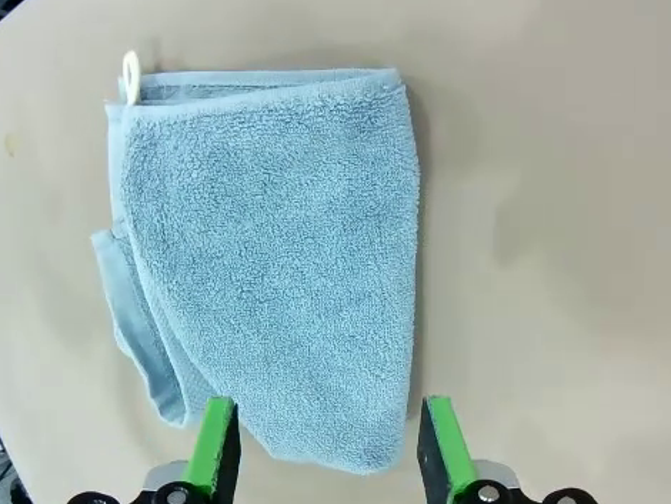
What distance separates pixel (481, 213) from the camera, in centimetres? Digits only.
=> 20.4
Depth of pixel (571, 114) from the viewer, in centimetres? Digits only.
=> 17.7
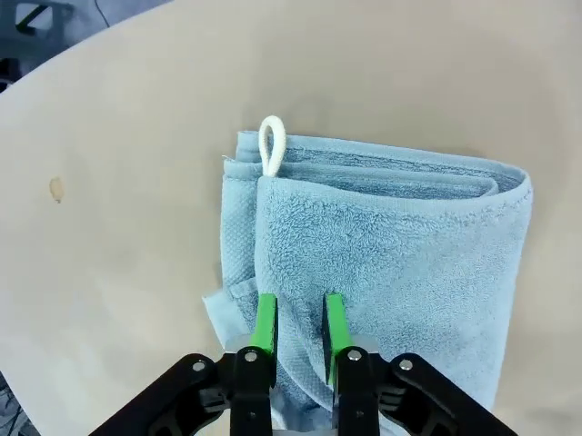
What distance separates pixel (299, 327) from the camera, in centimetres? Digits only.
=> 15.9
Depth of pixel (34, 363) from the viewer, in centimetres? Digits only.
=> 26.9
